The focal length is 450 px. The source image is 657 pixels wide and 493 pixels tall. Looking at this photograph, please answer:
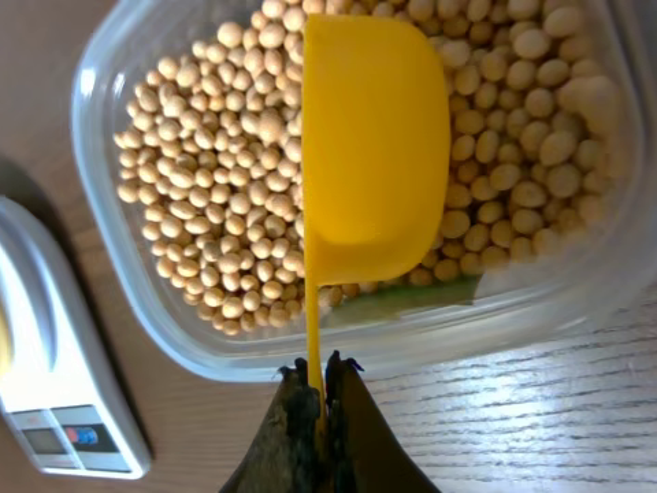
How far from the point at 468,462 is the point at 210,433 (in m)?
0.15

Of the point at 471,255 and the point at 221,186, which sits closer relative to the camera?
the point at 471,255

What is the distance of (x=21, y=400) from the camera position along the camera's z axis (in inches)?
13.26

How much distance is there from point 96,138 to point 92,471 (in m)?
0.29

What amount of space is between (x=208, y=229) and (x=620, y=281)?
114 millimetres

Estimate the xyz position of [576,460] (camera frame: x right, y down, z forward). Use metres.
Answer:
(0.091, 0.078, 0.166)

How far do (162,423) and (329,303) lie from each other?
218 millimetres

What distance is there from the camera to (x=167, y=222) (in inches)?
5.85

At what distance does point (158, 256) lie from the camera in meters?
0.15

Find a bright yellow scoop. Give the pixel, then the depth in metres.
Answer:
[374, 137], 0.093 metres

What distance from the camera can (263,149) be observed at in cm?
13.5

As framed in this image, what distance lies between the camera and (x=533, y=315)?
0.09 metres

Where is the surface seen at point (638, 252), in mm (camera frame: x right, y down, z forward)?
(55, 1, 81)

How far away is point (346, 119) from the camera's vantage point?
0.09 metres

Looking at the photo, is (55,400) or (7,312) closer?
(7,312)

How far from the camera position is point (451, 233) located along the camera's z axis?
11.7 cm

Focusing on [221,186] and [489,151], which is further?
[221,186]

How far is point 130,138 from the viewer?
0.473 feet
